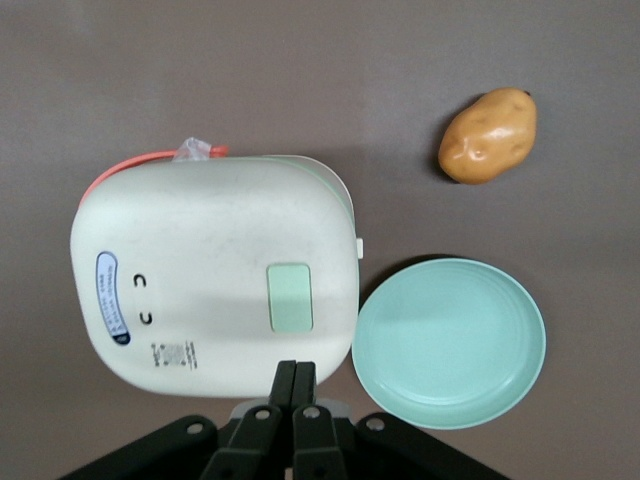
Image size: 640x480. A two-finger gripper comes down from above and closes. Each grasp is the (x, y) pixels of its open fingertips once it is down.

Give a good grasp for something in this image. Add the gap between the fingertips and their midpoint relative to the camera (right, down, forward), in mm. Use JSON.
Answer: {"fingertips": [[462, 95], [506, 180]], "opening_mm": 87, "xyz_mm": [145, -93, 347]}

